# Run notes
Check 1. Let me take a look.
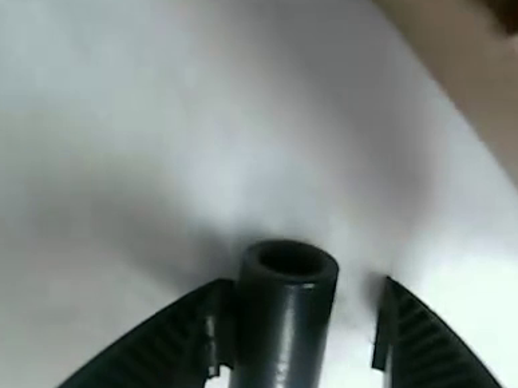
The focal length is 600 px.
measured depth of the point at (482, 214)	123 mm
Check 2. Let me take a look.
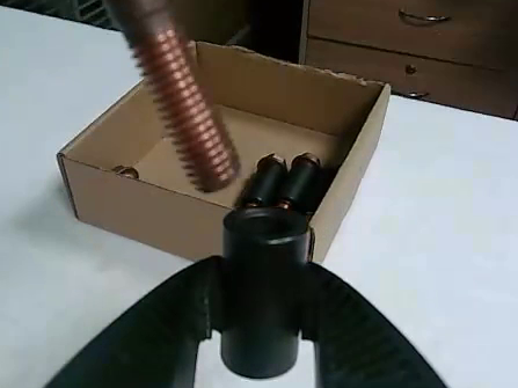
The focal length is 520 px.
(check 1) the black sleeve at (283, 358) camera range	121 mm
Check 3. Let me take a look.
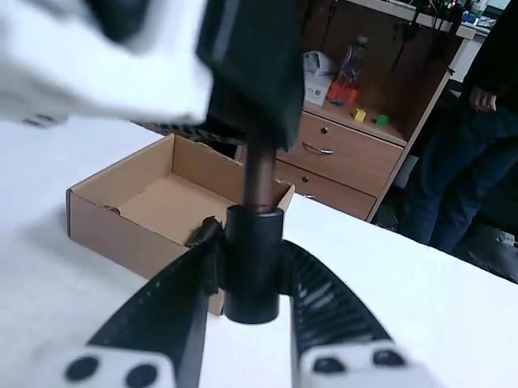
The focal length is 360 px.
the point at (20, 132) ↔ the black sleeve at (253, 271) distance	420 mm
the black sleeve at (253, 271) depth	126 mm
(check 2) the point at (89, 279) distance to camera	286 mm
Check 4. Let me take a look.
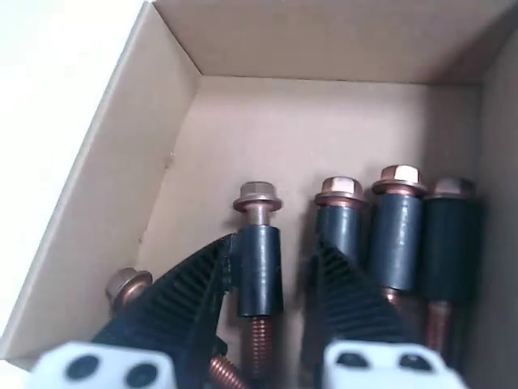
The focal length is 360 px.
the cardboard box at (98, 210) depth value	156 mm
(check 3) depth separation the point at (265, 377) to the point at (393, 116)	1140 mm
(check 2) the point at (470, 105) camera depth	1291 mm
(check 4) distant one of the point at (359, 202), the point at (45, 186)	the point at (45, 186)
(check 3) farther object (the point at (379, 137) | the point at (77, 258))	the point at (379, 137)
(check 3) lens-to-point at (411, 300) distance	390 mm
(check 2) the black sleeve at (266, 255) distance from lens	120 mm
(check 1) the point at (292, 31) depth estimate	111 mm
